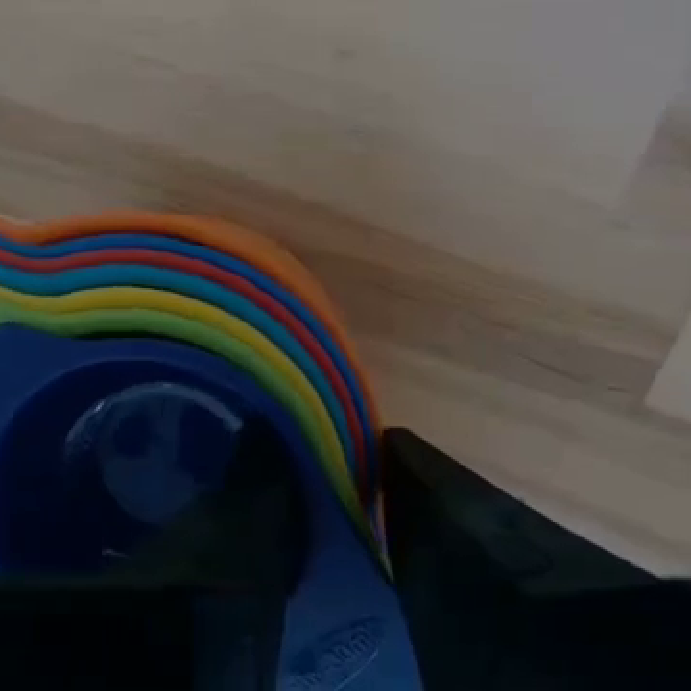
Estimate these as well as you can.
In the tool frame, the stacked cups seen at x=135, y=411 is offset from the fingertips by 3.7 cm to the left, 0.9 cm up and 0.0 cm forward.
